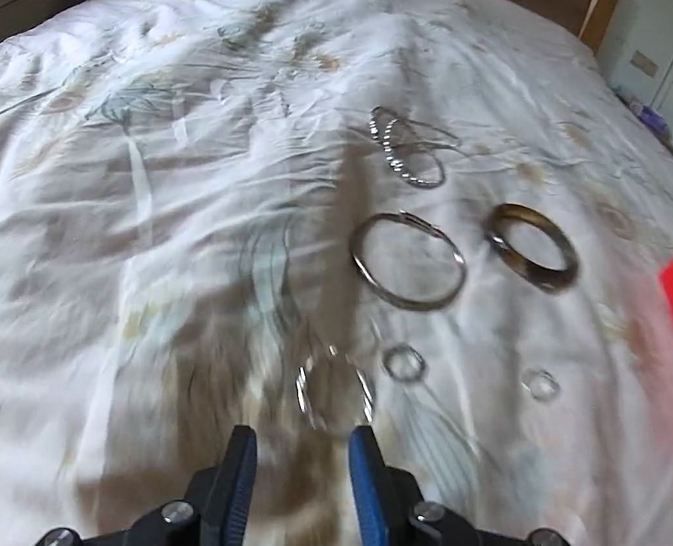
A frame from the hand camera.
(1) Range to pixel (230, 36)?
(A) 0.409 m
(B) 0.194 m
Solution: (A) 0.409 m
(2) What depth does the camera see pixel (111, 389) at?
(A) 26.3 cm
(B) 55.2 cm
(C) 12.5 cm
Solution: (C) 12.5 cm
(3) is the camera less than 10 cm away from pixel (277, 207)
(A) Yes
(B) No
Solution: (B) No
